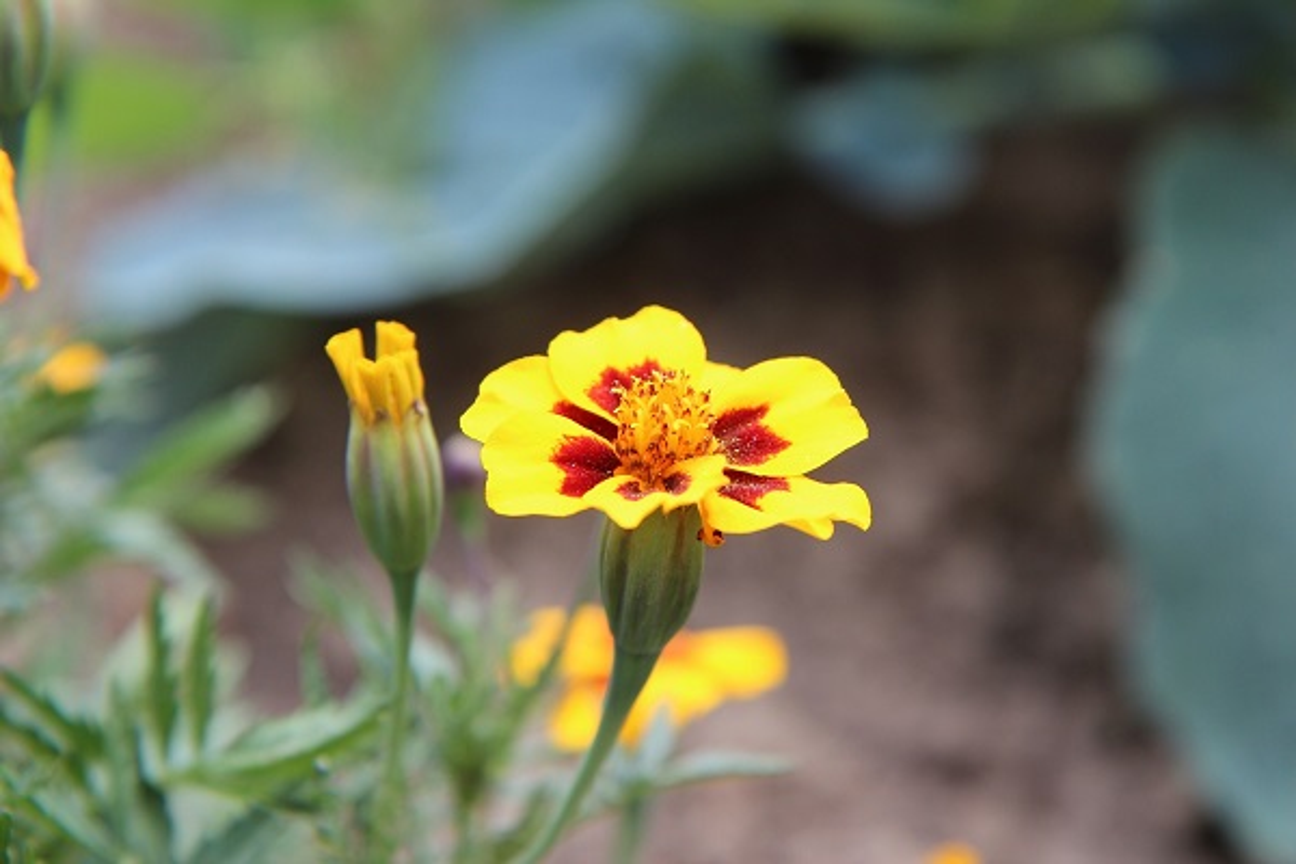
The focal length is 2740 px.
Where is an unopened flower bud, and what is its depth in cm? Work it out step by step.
Position in the image: (389, 448)
Edges: (379, 322), (407, 577)
Apparent size = sqrt((407 - 379)**2 + (577 - 322)**2) = 257 px
True size ~ 2.5 cm
Distance = focal length * true size / apparent size = 2740 * 2.5 / 257 = 26.7 cm
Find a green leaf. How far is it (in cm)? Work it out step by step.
Position in the image: (286, 748)
Edges: (173, 780), (385, 705)
Apparent size = sqrt((385 - 173)**2 + (780 - 705)**2) = 225 px
True size ~ 2.3 cm
Distance = focal length * true size / apparent size = 2740 * 2.3 / 225 = 28.0 cm
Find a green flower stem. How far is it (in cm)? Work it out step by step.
Position in the image: (398, 713)
Edges: (385, 858), (409, 573)
Apparent size = sqrt((409 - 385)**2 + (858 - 573)**2) = 286 px
True size ~ 3.0 cm
Distance = focal length * true size / apparent size = 2740 * 3.0 / 286 = 28.7 cm
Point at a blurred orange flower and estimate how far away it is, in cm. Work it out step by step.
Position in the image: (668, 685)
Edges: (515, 677), (787, 668)
Apparent size = sqrt((787 - 515)**2 + (677 - 668)**2) = 272 px
True size ~ 3.7 cm
Distance = focal length * true size / apparent size = 2740 * 3.7 / 272 = 37.3 cm
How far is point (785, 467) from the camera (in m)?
0.261
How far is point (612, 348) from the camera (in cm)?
27.9
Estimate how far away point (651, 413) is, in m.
0.265
